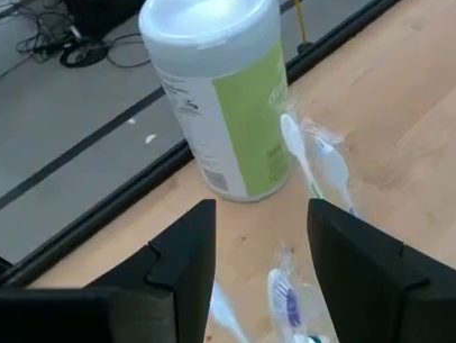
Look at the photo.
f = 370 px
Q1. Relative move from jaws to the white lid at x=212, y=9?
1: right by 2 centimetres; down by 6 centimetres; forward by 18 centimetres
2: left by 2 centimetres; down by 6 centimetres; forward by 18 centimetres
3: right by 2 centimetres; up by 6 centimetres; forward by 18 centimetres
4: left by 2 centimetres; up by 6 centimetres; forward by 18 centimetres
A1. 4

